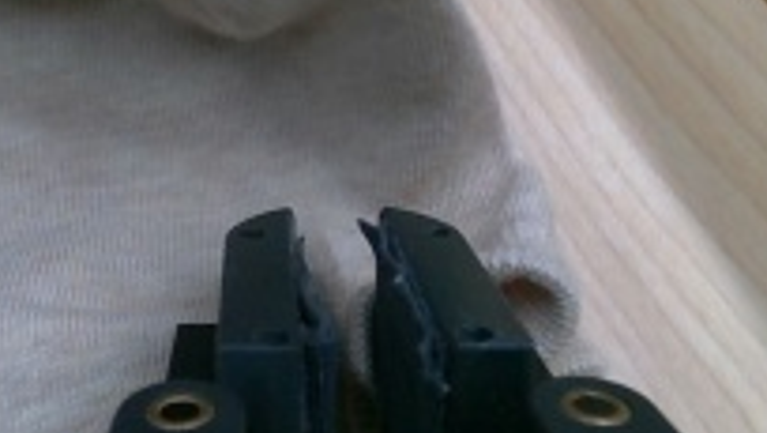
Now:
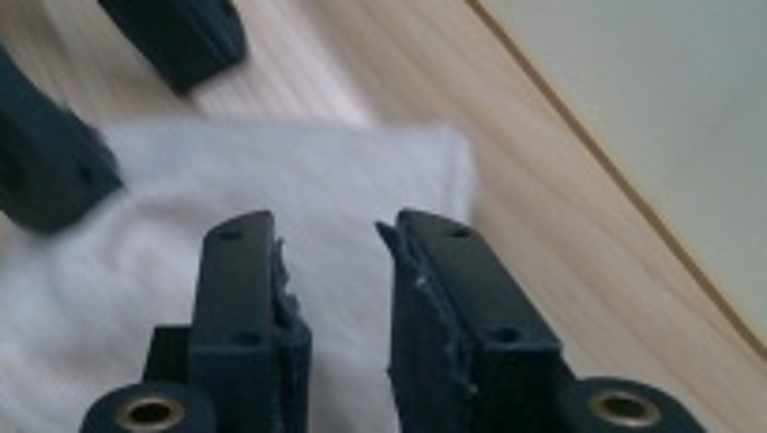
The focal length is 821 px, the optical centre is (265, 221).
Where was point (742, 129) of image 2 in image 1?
out of view
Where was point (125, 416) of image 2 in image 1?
on the gripper
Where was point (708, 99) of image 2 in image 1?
out of view
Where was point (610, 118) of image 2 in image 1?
out of view
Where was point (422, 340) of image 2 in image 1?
on the gripper
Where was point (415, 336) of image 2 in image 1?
on the gripper
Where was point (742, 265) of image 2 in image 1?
out of view
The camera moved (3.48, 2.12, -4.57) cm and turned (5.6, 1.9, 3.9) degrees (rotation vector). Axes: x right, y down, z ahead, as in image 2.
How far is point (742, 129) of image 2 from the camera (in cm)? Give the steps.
Match in image 1: out of view, so can't triangulate
Depth: about 14.3 cm
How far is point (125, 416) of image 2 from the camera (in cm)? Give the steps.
Match in image 1: it moves with the camera, so can't triangulate
Depth: about 6.5 cm
